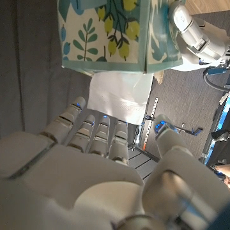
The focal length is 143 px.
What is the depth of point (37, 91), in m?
0.588
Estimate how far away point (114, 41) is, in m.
0.110
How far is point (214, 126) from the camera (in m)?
1.731
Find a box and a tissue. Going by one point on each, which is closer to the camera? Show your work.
Box: pixel (110, 32), depth: about 11.0 cm
Tissue: pixel (118, 96), depth: about 13.7 cm
Depths: 11.0 < 13.7
Closer to the camera: box
